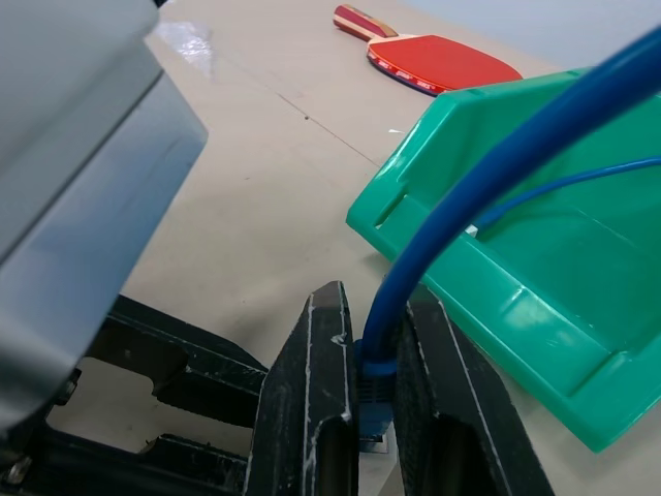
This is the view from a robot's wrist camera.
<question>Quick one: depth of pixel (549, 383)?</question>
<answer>Estimated at 119 millimeters.</answer>
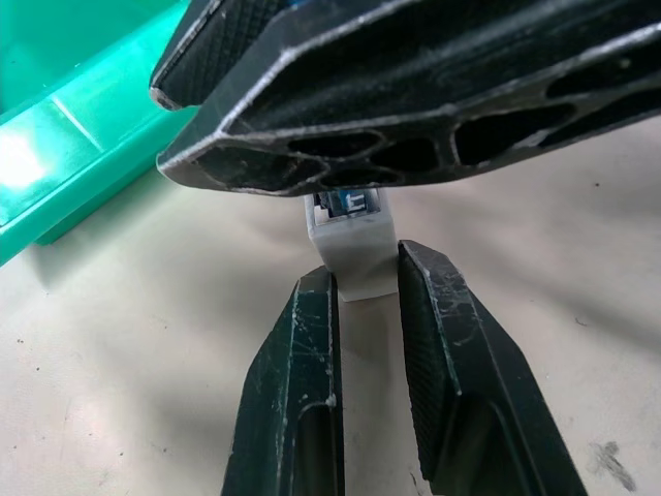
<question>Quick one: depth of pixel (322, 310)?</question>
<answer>Estimated at 72 millimeters.</answer>
